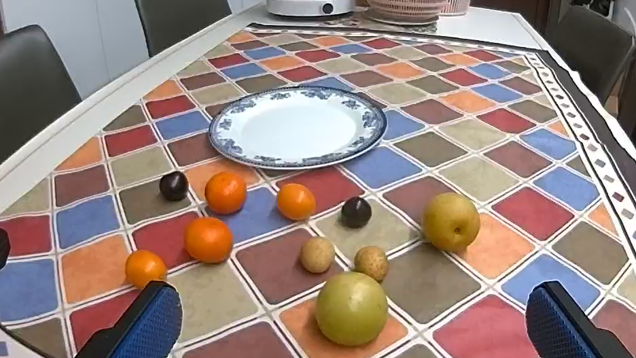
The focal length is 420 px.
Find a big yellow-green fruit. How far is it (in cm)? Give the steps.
Pixel: (349, 312)
Edge pixels: (315, 309), (386, 309)
Size in pixels = 386 - 315 = 71 px
Actual size ≈ 4.5 cm
Depth = focal length * actual size / size in pixels = 420 * 4.5 / 71 = 26.6 cm
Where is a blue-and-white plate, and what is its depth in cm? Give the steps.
Pixel: (289, 128)
Edge pixels: (208, 132), (386, 122)
Size in pixels = sqrt((386 - 208)^2 + (132 - 122)^2) = 178 px
Actual size ≈ 21.7 cm
Depth = focal length * actual size / size in pixels = 420 * 21.7 / 178 = 51.2 cm
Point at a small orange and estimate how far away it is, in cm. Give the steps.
Pixel: (206, 238)
Edge pixels: (208, 217), (208, 263)
Size in pixels = 263 - 217 = 46 px
Actual size ≈ 3.6 cm
Depth = focal length * actual size / size in pixels = 420 * 3.6 / 46 = 32.9 cm
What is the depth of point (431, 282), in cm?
31.3
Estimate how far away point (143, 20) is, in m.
0.963
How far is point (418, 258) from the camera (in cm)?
33.6
